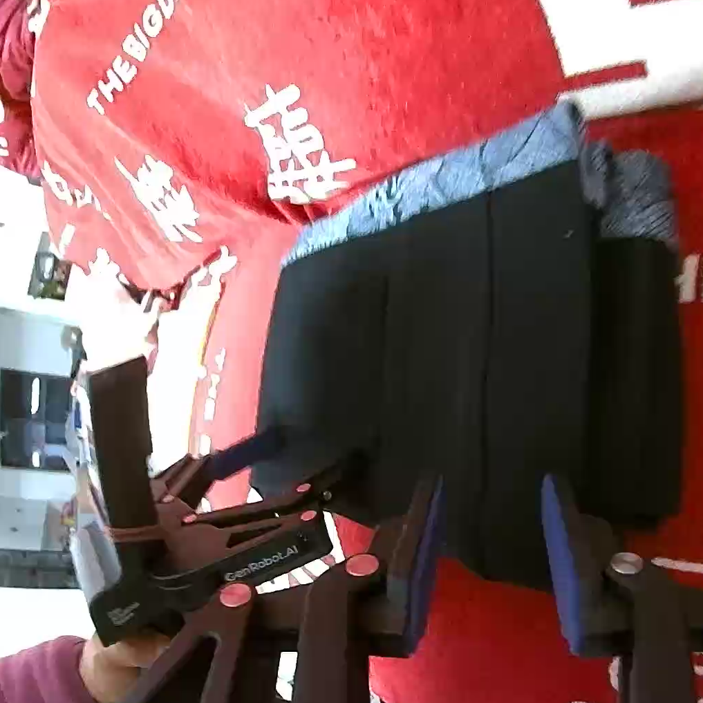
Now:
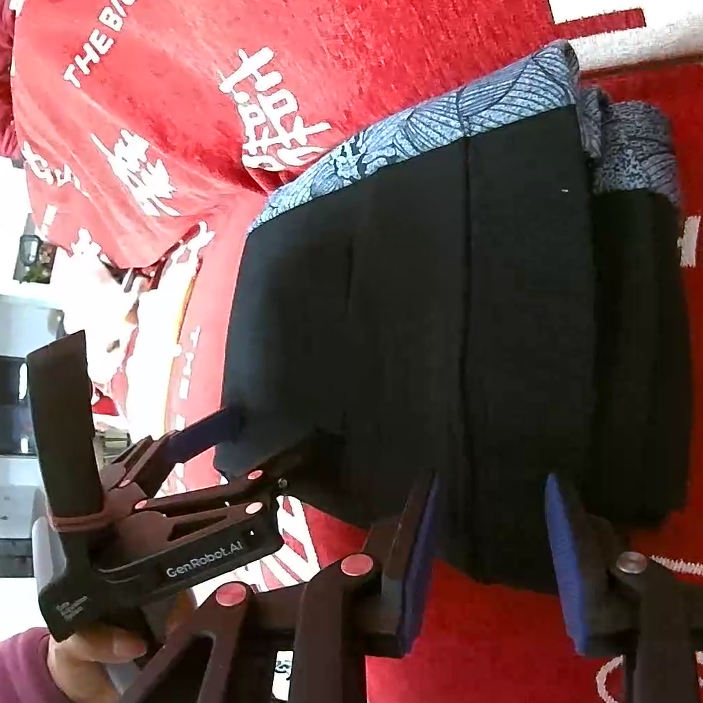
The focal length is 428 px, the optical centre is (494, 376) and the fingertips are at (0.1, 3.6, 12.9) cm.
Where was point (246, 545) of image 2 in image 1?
[300, 549]
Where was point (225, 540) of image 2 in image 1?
[281, 545]
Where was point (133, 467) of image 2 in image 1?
[175, 484]
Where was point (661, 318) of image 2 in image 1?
[660, 351]
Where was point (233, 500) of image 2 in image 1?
[283, 512]
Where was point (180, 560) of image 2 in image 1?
[240, 565]
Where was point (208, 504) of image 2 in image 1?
[259, 515]
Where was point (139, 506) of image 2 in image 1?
[189, 519]
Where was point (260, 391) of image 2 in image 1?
[298, 414]
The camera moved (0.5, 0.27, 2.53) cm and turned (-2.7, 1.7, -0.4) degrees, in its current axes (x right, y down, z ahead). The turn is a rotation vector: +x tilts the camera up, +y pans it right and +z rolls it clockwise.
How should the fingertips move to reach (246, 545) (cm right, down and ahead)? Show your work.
In image 1: (300, 549)
Lens distortion: too large to triangulate
Depth by eye ≈ 12.9 cm
Right of the camera ≈ -9.1 cm
Down from the camera ≈ 6.2 cm
Offset = (right, down, depth) - fingertips = (-9.1, 6.2, 12.9) - (0.1, 3.6, 12.9) = (-9.2, 2.6, 0.0) cm
Between the fingers? no
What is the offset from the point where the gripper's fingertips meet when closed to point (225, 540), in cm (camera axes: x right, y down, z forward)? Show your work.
In image 1: (281, 545)
Lens distortion: too large to triangulate
Depth by eye ≈ 12.4 cm
Right of the camera ≈ -9.7 cm
Down from the camera ≈ 5.9 cm
Offset = (right, down, depth) - fingertips = (-9.7, 5.9, 12.4) - (0.1, 3.6, 12.9) = (-9.8, 2.3, -0.5) cm
Between the fingers? no
